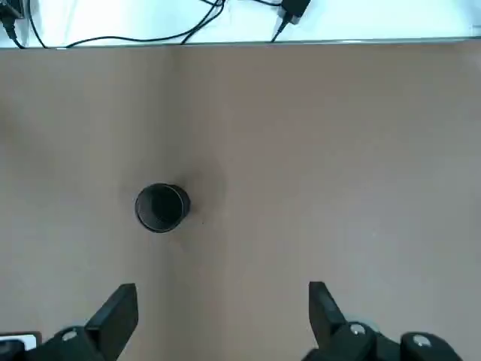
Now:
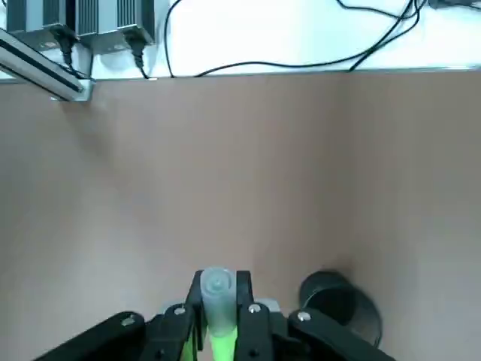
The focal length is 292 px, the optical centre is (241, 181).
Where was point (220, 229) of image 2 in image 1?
[94, 163]
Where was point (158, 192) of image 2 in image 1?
[44, 141]
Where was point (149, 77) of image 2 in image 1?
[24, 48]
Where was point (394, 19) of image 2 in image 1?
[210, 5]
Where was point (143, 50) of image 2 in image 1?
[14, 24]
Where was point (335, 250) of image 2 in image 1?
[175, 171]
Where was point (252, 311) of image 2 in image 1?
on the gripper
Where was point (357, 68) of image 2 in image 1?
[186, 42]
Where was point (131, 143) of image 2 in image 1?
[16, 103]
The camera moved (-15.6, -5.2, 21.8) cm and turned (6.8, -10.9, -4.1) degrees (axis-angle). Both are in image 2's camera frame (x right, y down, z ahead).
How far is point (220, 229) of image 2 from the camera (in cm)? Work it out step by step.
In image 1: (94, 163)
Lens distortion: small
Corrected for the turn = (94, 163) rotated by (-6.8, 10.9, 4.1) degrees = (159, 190)
Parallax in x = 159 - 220 = -61 px
Pixels from centre = 159 - 241 = -82 px
Depth = (focal length * move right - pixels from centre * move ahead) / parallax = (292 * (-15.6) - (-82) * 21.8) / (-61) = (-4555.2 - (-1787.6)) / (-61) = -2767.6 / (-61) = 45.4 cm
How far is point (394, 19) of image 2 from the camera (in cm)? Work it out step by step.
In image 1: (210, 5)
Lens distortion: small
Corrected for the turn = (210, 5) rotated by (-6.8, 10.9, 4.1) degrees = (277, 49)
Parallax in x = 277 - 394 = -117 px
Pixels from centre = 277 - 241 = 36 px
Depth = (focal length * move right - pixels from centre * move ahead) / parallax = (292 * (-15.6) - 36 * 21.8) / (-117) = (-4555.2 - 784.8) / (-117) = -5340 / (-117) = 45.6 cm
